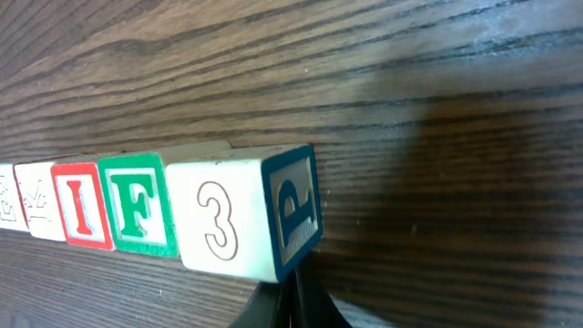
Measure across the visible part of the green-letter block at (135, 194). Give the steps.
True size ~ 2.9 cm
Opposite edges: (129, 155), (145, 253)
Size in pixels = sqrt((145 - 129)**2 + (253 - 155)**2) = 99 px
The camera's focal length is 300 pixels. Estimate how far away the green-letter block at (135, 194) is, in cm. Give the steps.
Depth = focal length * true size / size in pixels = 300 * 2.9 / 99 = 8.8 cm
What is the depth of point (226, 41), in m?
0.097
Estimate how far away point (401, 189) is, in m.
0.080
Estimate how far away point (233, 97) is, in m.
0.100
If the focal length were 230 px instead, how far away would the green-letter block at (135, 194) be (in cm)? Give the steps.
Depth = focal length * true size / size in pixels = 230 * 2.9 / 99 = 6.7 cm
